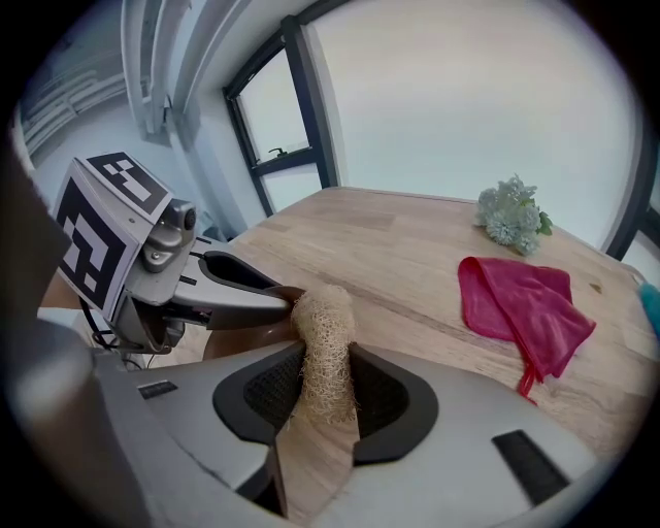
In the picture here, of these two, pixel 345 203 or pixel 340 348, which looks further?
pixel 345 203

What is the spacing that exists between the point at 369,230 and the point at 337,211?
0.439 ft

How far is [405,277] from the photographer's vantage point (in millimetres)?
186

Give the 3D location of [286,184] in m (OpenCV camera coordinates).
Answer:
(-0.360, -0.646, 1.165)

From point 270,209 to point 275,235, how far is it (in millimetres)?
1359

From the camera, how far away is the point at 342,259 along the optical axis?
23.8 centimetres

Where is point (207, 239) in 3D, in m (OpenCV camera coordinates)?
(-0.123, -0.023, 0.131)

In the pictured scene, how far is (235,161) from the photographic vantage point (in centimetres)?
113.3

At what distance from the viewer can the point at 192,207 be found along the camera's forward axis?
0.09m

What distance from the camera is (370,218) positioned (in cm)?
32.7

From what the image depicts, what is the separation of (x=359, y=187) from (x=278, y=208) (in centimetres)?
89.1

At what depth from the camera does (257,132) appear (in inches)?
39.96

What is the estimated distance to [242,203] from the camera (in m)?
1.33

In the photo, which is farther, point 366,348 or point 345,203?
point 345,203

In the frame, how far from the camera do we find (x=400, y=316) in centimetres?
15.0

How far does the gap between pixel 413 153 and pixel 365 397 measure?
33.77 inches
